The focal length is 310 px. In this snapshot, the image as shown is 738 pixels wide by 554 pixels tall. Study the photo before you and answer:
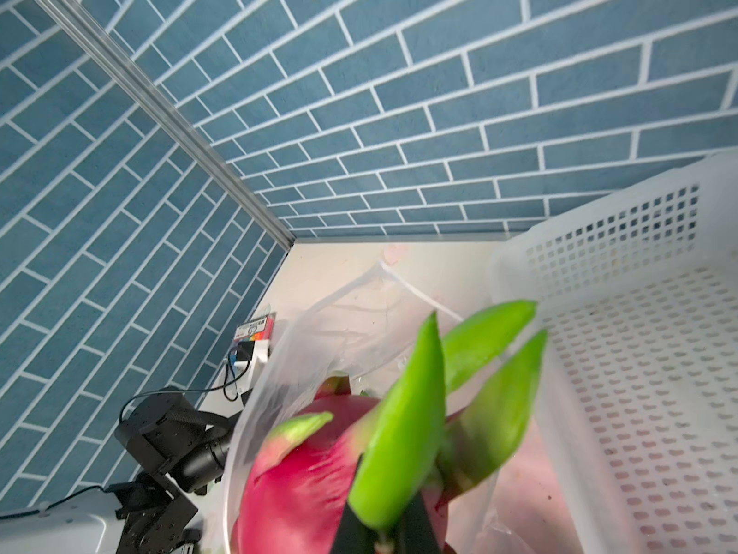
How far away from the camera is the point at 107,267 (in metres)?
0.558

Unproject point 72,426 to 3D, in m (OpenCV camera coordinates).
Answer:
(-0.499, 0.236, 0.528)

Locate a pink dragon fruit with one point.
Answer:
[306,478]

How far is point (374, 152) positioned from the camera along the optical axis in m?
0.502

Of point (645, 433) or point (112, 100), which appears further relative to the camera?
point (112, 100)

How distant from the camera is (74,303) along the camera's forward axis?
1.721 ft

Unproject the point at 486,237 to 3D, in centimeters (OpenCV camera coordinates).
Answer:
(19.4, -5.9, 50.8)

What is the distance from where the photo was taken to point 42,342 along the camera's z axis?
1.627 ft

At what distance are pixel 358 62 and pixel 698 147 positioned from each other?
0.378 metres

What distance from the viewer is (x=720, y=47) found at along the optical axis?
0.256m

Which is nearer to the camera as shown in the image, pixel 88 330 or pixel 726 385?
pixel 726 385

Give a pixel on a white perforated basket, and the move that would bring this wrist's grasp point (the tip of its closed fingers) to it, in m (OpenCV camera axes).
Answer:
(648, 384), offset (0.277, 0.046, 0.208)

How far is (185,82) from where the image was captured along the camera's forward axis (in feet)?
1.774

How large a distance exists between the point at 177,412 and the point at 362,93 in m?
0.426

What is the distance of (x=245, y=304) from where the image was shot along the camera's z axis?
2.545 ft

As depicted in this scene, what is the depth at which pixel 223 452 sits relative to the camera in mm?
362

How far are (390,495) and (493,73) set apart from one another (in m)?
0.405

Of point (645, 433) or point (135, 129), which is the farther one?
point (135, 129)

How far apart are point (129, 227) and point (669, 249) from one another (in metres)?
0.807
